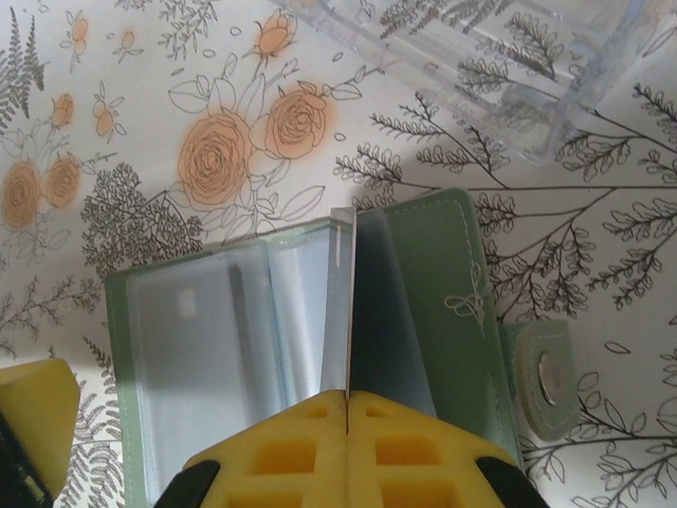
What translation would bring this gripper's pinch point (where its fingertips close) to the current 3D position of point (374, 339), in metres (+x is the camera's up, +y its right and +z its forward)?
(0.011, 0.008, 0.026)

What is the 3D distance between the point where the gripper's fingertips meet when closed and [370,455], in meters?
0.029

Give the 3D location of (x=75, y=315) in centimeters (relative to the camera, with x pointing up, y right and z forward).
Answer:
(-3.1, -13.5, 20.7)

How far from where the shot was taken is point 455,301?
112 mm

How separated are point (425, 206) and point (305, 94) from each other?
0.068m

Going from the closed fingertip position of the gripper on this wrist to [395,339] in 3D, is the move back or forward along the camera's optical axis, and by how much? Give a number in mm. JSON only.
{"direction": "forward", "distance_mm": 24}

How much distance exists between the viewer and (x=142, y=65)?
0.643 ft

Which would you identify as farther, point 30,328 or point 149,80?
point 30,328

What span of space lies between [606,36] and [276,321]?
131 mm

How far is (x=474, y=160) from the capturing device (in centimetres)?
12.6

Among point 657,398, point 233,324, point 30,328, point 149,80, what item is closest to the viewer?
point 657,398

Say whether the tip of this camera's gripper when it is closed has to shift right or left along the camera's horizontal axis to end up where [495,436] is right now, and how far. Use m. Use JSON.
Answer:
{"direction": "right", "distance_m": 0.040}

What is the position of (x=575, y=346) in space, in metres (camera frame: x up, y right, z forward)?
(-0.025, 0.063, 0.111)

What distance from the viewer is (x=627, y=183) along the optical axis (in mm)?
108

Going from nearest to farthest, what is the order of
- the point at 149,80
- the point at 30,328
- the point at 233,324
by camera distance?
the point at 233,324
the point at 149,80
the point at 30,328

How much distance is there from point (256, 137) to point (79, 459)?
17.7 centimetres

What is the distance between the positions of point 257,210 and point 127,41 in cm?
12.2

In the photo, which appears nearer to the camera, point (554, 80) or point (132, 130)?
point (554, 80)

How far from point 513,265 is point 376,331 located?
4.4cm

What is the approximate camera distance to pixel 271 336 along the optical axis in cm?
14.6

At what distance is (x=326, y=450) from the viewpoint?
0.217 feet

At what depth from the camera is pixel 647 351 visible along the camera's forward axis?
104 mm

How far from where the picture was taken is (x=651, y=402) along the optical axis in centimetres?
10.3

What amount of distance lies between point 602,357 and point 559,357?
0.012m

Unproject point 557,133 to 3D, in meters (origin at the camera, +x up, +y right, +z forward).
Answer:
(0.034, 0.061, 0.116)

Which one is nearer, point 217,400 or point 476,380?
point 476,380

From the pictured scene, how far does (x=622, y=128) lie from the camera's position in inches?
4.29
